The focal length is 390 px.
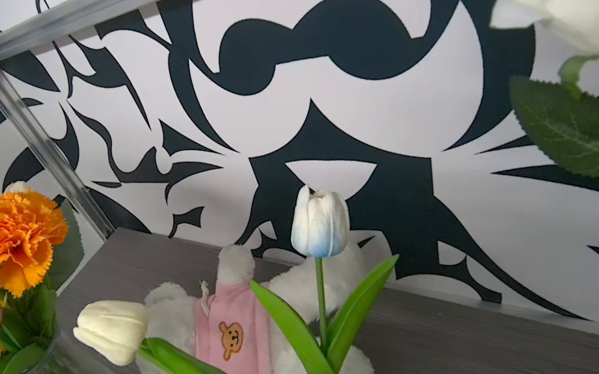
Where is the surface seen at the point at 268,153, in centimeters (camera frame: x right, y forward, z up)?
(-4.5, 51.0, 4.0)

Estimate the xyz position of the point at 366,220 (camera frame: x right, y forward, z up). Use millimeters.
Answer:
(80, 507, -41)

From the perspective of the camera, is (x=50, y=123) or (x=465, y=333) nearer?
(x=465, y=333)

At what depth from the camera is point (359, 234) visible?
0.53m

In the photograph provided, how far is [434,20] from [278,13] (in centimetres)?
14.1

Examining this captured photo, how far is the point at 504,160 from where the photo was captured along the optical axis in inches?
15.46

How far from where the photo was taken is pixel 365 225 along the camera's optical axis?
512 millimetres

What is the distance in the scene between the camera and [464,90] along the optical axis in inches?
14.50

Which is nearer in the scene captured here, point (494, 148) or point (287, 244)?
point (494, 148)

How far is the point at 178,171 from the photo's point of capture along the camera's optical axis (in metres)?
0.61

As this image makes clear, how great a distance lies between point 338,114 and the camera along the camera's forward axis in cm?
43.2

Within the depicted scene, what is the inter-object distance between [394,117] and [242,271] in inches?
9.38

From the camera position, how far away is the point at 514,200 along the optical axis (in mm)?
412

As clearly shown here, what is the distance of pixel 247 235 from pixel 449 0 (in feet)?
1.39

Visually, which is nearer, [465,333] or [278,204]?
[465,333]

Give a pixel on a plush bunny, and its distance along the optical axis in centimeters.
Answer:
(232, 340), 42.5 centimeters

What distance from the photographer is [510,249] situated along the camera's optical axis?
17.49 inches

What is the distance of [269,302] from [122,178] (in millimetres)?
542
